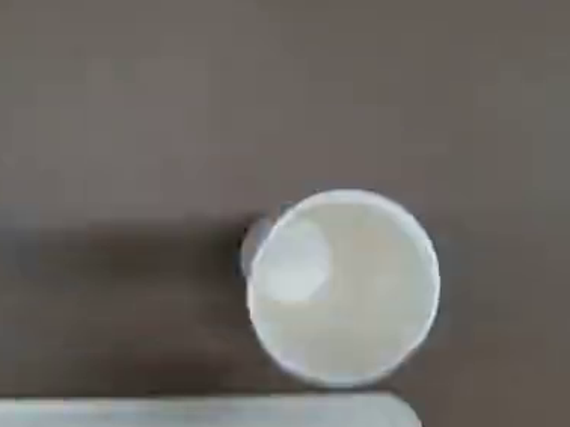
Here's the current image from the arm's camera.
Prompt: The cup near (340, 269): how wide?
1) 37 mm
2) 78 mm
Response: 2

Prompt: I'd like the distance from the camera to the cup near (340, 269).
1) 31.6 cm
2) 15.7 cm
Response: 1

